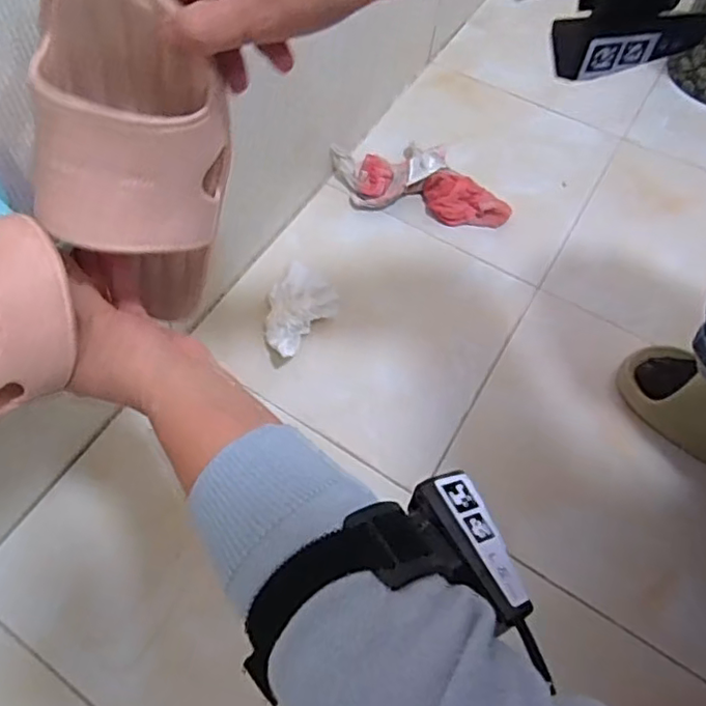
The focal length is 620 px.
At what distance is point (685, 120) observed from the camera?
924mm

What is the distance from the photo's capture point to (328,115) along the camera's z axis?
98.5cm

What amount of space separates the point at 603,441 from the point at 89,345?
21.19 inches

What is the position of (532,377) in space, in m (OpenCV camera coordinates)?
(0.194, 0.024, 0.709)

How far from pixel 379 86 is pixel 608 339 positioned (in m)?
0.53

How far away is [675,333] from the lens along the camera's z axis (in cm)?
74.5

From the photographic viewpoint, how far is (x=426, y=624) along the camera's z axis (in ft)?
0.76

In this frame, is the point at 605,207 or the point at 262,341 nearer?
the point at 262,341

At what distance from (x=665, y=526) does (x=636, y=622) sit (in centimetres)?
10.0

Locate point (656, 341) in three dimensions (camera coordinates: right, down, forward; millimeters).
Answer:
(341, -17, 741)

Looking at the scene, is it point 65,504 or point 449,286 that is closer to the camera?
point 65,504

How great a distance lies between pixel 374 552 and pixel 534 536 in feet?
1.37

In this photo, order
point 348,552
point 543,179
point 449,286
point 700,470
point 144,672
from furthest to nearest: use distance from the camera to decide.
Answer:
point 543,179
point 449,286
point 700,470
point 144,672
point 348,552

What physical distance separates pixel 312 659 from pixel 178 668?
38.3 cm

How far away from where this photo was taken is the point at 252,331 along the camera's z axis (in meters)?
0.69

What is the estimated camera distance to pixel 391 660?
219 millimetres

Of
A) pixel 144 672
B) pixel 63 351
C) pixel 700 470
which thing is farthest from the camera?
pixel 700 470

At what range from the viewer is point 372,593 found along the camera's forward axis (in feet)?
0.78

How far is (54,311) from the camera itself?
0.32m

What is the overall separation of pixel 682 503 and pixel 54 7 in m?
0.68

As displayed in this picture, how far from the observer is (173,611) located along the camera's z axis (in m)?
0.56

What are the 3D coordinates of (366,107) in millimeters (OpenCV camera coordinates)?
(19, -404, 989)

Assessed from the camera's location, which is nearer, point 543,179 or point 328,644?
point 328,644
